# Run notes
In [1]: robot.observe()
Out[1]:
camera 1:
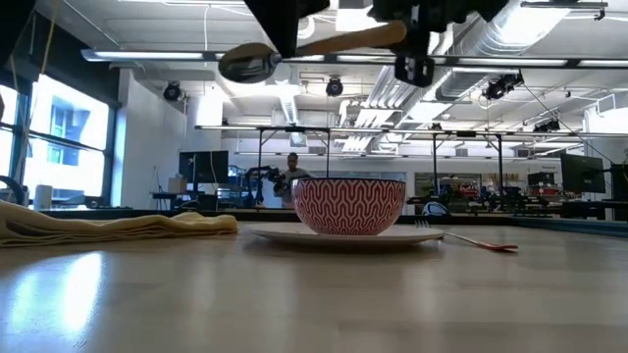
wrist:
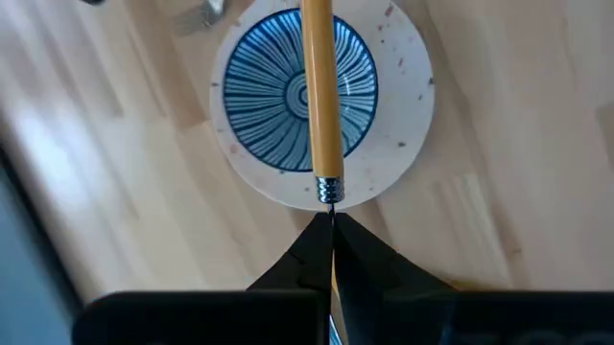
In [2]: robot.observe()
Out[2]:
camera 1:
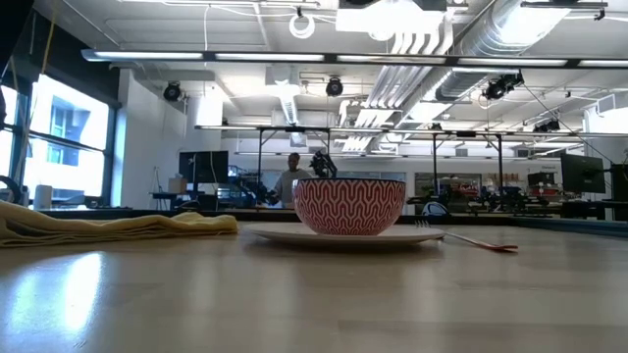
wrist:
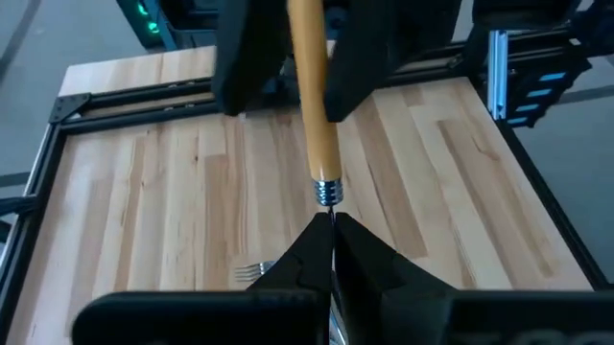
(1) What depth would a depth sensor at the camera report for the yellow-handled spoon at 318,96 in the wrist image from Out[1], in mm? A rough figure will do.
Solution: 95
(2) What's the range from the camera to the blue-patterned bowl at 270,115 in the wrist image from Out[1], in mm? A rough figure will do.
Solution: 285
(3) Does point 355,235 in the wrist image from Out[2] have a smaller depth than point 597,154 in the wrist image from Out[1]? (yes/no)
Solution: yes
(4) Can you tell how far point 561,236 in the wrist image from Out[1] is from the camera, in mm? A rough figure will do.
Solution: 266
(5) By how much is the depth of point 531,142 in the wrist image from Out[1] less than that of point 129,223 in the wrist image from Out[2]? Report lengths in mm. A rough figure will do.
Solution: 198
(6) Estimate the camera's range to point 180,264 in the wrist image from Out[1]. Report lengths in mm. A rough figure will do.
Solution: 364
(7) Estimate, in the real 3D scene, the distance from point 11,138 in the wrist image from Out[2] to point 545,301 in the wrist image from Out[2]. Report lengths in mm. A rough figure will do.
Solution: 2238
